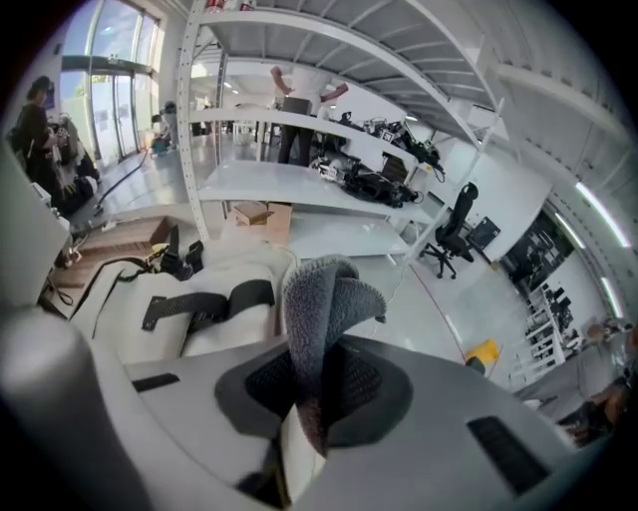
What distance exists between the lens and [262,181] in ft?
2.631

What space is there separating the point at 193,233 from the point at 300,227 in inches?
41.66

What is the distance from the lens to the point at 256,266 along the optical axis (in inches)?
6.40

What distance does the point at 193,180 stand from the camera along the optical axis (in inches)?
21.05

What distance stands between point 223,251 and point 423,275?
6.705ft

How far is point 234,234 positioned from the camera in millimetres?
1127

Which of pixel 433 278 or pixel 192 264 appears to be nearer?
pixel 192 264

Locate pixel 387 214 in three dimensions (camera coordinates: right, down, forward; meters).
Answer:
(0.531, -0.348, 1.075)

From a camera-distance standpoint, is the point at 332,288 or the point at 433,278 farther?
the point at 433,278

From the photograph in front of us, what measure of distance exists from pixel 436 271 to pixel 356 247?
53.13 inches

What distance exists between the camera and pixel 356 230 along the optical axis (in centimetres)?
159.3

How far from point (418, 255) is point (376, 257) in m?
0.818

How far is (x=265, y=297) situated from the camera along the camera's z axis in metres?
0.138

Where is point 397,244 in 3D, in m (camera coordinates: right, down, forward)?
(0.925, -0.178, 1.643)

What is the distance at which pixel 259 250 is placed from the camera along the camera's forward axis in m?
0.181

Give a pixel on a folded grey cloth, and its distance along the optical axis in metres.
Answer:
(321, 299), 0.077 metres

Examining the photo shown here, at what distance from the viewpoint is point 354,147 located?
3.552 metres

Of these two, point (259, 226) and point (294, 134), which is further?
point (294, 134)
